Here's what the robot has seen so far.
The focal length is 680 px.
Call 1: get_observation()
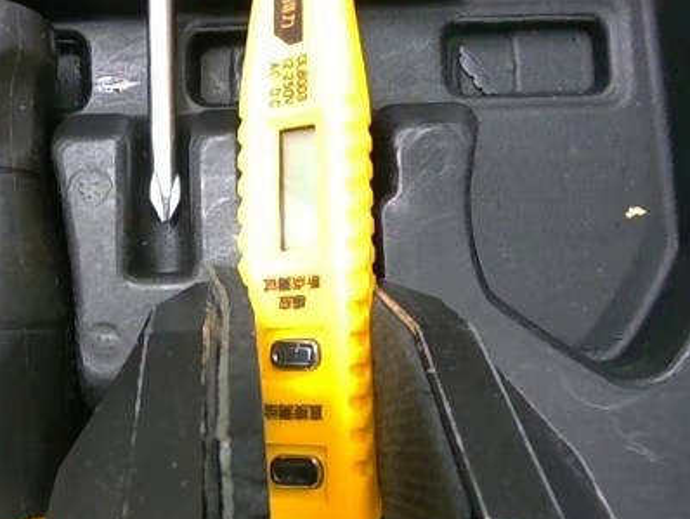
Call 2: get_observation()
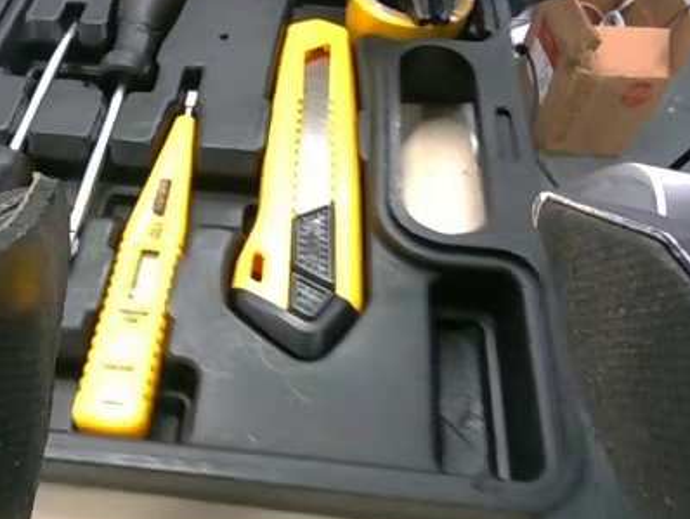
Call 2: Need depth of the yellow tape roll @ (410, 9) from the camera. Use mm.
249
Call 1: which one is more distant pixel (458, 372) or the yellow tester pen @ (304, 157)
yellow tester pen @ (304, 157)
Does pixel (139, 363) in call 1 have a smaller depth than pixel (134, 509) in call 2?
yes
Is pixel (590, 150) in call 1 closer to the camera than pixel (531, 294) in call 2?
yes
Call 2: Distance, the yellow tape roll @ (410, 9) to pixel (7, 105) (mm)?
146
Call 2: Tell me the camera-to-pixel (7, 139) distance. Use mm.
208
